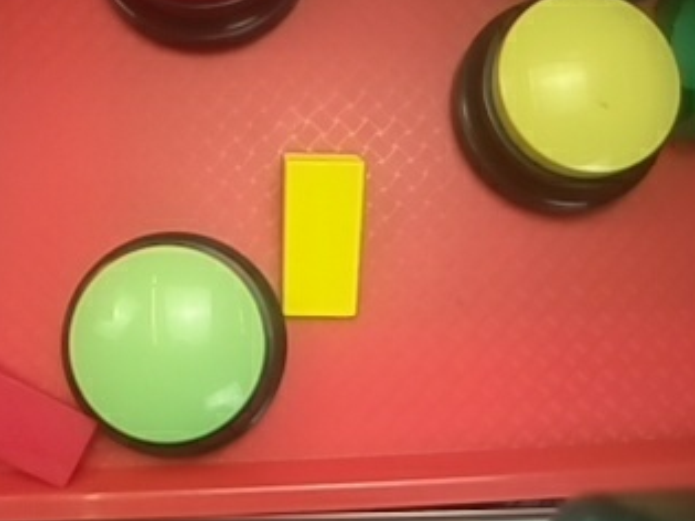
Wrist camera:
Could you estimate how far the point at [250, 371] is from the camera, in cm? Roughly 25.8 centimetres.
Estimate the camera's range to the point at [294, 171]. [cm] Roughly 27.7 centimetres.
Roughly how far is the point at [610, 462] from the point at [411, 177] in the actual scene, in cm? Roughly 13.9 centimetres.
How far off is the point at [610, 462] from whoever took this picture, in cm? Roughly 29.1 centimetres.
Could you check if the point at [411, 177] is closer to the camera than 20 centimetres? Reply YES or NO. NO.
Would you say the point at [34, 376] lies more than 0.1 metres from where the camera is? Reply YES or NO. YES.
